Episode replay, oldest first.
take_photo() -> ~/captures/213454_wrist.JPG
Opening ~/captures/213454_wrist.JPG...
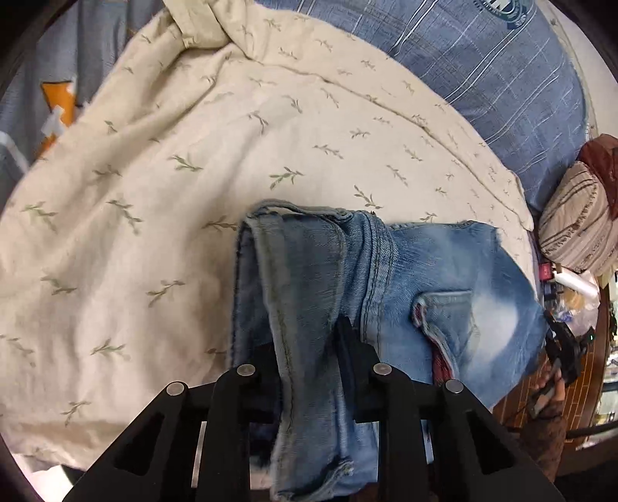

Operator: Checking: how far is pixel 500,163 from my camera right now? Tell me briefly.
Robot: Estimated at 41.8 centimeters.
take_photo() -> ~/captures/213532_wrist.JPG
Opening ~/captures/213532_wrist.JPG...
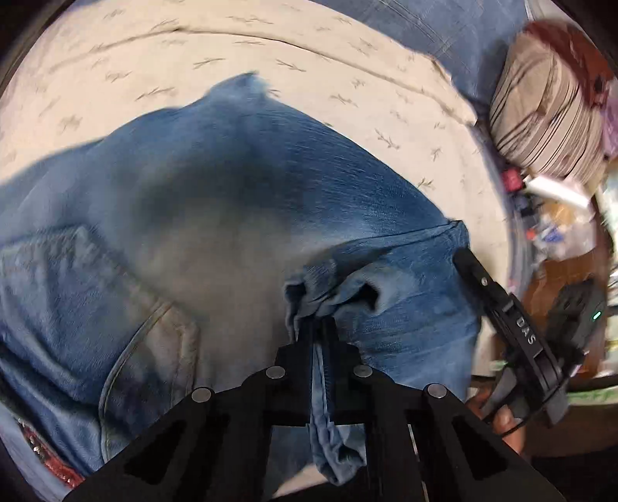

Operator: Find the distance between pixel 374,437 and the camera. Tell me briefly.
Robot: About 4.6 centimeters.
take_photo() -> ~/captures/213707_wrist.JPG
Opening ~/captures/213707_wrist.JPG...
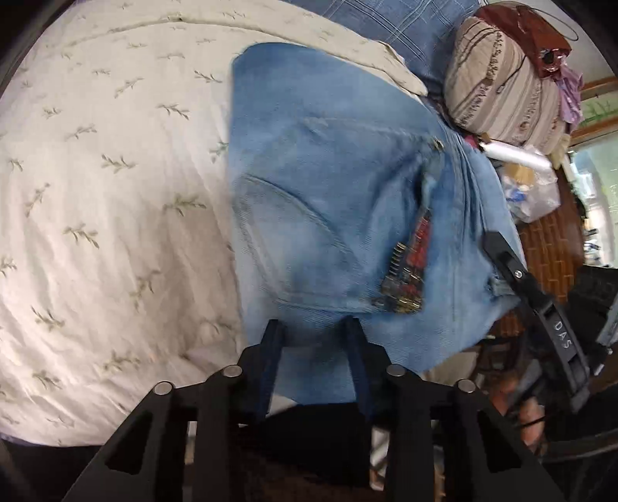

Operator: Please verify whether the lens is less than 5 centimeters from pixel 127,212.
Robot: no
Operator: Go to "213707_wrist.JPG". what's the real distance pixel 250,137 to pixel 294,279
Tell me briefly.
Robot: About 9.3 centimeters.
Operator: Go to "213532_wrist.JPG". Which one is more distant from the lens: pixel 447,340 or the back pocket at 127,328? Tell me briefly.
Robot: That's pixel 447,340.
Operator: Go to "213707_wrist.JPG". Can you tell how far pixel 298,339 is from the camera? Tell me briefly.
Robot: That's 12.0 centimeters.
